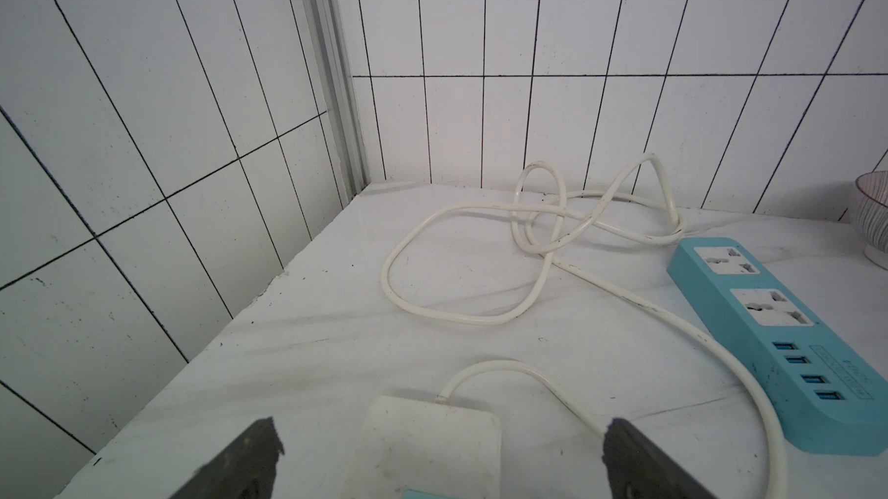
Looking at the gripper, is the white strip seen at 403,460 off to its left or its right? Left
Would the white strip seen at 403,460 remain out ahead of the end effector after it moves 20 millimeters forward? Yes
Up or down in the image to point at the white strip seen at 403,460? Down
